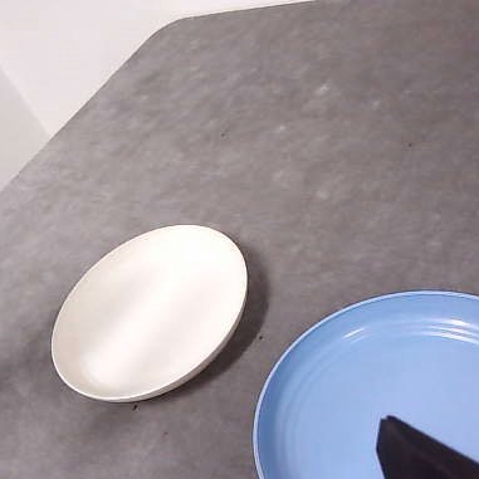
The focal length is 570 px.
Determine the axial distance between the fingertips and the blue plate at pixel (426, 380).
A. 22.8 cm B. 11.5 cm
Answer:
A
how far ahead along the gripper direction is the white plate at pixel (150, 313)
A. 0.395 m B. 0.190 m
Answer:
A
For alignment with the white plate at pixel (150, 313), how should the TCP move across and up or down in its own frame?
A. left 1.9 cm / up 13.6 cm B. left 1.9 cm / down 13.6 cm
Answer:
B
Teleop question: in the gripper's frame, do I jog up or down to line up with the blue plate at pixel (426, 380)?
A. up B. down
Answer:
B
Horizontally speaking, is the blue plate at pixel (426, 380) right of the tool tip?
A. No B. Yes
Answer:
B
